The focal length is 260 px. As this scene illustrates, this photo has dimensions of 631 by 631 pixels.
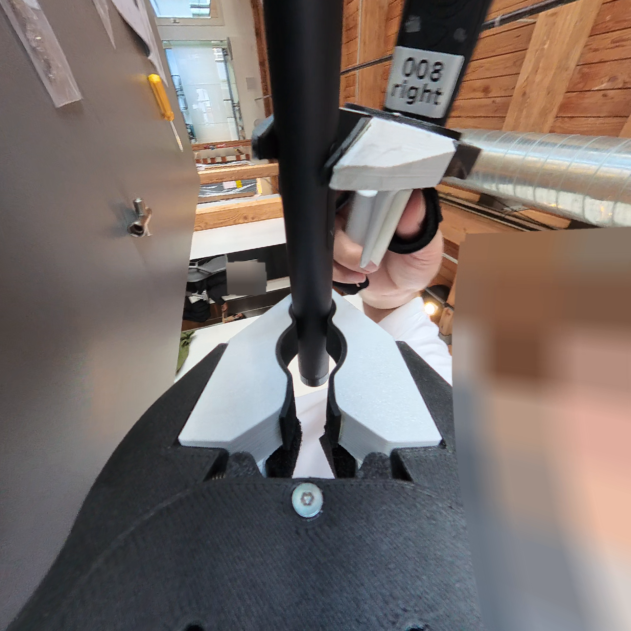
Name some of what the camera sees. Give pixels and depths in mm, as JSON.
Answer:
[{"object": "wing bolt", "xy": [138, 218], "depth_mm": 192}, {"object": "yellow-handled screwdriver", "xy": [160, 95], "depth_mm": 412}]

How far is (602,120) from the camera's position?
1.619 m

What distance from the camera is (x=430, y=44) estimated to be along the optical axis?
149mm

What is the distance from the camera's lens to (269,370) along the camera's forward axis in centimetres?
8.4

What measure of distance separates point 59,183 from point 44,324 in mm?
71

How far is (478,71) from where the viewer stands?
224.9 cm

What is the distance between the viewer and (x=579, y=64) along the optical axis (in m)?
1.653

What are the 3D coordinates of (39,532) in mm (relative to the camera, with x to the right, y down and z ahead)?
(-75, 59, 72)

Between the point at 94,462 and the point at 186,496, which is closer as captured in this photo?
the point at 186,496

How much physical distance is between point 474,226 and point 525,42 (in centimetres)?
125.3

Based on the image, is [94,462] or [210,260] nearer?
[94,462]

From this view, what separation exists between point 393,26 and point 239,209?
282.1cm

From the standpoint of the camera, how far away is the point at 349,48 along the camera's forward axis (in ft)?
12.942

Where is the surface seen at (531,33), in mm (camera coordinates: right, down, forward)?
(1505, -1968, 1846)

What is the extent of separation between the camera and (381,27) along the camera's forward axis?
313.7cm

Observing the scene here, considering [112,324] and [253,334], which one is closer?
[253,334]

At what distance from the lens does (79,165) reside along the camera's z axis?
0.454 feet

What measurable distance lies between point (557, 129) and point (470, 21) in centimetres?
258.5
